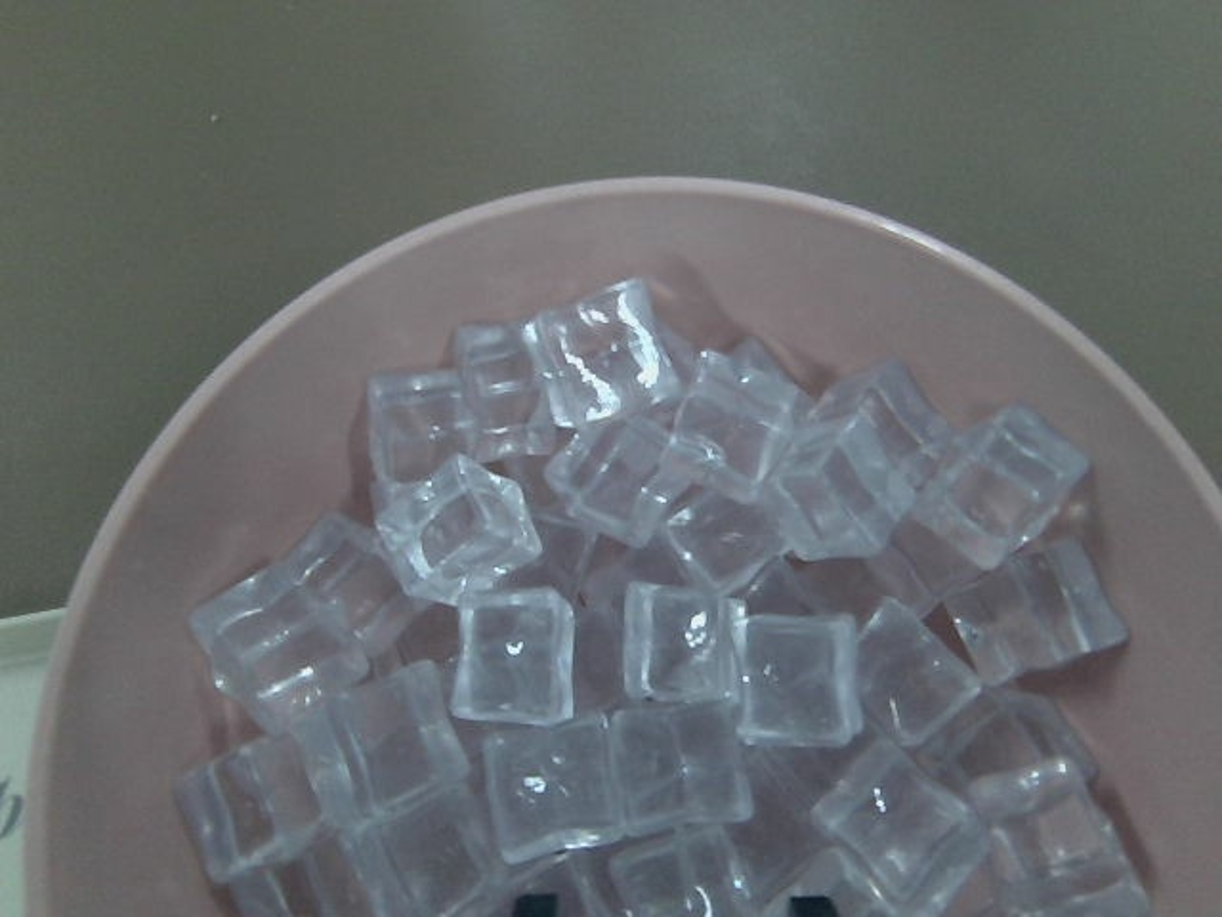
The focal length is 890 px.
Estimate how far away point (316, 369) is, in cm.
17.1
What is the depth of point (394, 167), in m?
0.295
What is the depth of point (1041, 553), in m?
0.177
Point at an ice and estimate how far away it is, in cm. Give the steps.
Position in the image: (516, 658)
Edges: (511, 720), (514, 590)
Apparent size = √((514 − 511)² + (720 − 590)²) = 130 px
Real size ≈ 2.5 cm
Depth = focal length × real size ÷ apparent size = 890 × 2.5 ÷ 130 = 17.1 cm
